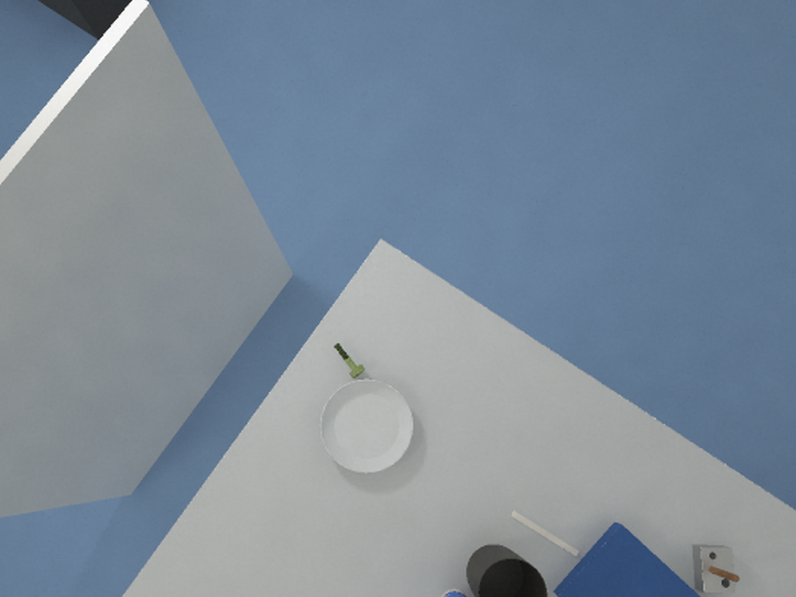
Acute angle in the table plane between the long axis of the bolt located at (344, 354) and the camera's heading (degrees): 43 degrees
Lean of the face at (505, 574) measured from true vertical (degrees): 90 degrees
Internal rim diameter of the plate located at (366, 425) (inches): 5 inches
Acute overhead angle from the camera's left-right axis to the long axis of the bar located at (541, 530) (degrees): 31 degrees
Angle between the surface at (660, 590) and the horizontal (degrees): 0 degrees
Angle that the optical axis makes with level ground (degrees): 75 degrees
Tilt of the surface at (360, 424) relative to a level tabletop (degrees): 0 degrees
